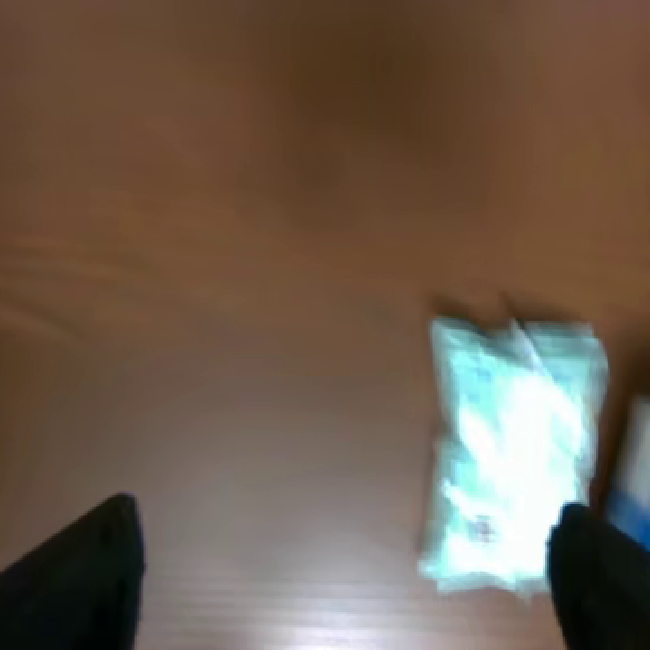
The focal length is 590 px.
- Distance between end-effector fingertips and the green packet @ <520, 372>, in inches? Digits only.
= 9.4
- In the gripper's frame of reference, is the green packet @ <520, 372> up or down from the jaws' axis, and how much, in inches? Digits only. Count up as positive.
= -3.5
